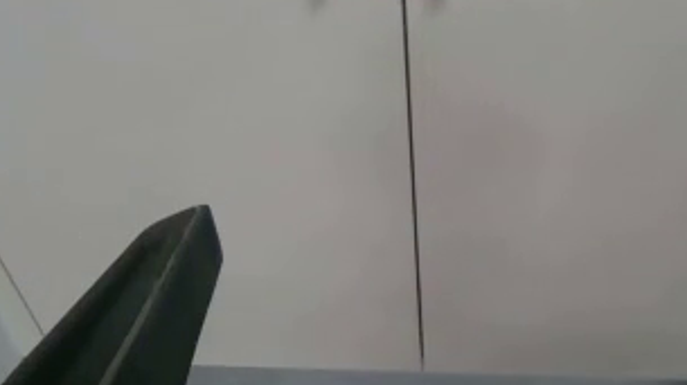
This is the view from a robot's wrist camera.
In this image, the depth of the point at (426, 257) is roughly 64.7 cm.
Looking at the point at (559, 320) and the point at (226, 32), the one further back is the point at (559, 320).
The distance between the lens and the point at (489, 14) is 50.0 cm.
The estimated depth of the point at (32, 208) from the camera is 67.0 cm.
